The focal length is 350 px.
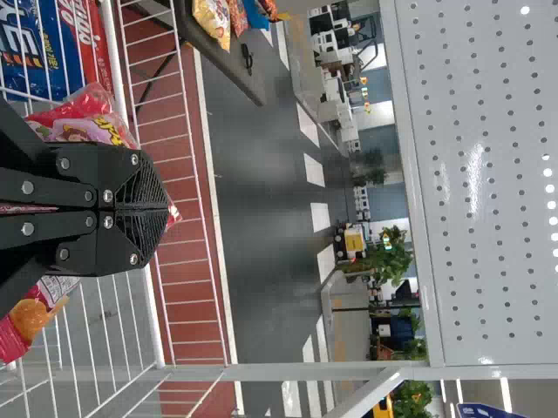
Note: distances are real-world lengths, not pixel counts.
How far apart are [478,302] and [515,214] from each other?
98 mm

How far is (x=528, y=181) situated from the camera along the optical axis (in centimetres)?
33.7

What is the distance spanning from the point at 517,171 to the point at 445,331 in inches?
7.10

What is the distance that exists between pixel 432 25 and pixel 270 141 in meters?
3.91

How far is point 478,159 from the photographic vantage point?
1.139 ft

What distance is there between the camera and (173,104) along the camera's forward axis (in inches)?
89.77

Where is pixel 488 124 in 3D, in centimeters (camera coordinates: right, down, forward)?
(20.7, -8.3, 34.4)

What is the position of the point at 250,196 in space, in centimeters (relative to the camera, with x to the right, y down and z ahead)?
(-31.7, -10.5, 339.0)

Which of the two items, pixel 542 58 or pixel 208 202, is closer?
pixel 542 58

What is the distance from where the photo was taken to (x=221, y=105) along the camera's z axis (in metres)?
3.04

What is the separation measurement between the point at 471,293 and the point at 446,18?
0.936ft

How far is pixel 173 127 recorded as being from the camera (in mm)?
2231

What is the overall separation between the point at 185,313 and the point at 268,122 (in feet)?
8.86

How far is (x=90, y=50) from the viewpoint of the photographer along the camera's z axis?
43.9cm

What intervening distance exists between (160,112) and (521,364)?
2.18 metres

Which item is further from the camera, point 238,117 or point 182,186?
point 238,117

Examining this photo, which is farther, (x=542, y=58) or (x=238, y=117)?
(x=238, y=117)

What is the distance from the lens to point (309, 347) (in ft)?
14.78

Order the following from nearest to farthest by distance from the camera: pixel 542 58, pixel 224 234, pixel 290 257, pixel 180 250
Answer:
pixel 542 58 < pixel 180 250 < pixel 224 234 < pixel 290 257

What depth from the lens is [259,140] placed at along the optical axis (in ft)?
12.49

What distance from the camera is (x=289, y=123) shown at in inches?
200.94

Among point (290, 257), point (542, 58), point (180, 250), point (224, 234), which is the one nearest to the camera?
point (542, 58)

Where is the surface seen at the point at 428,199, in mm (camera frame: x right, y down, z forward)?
(153, -8, 360)
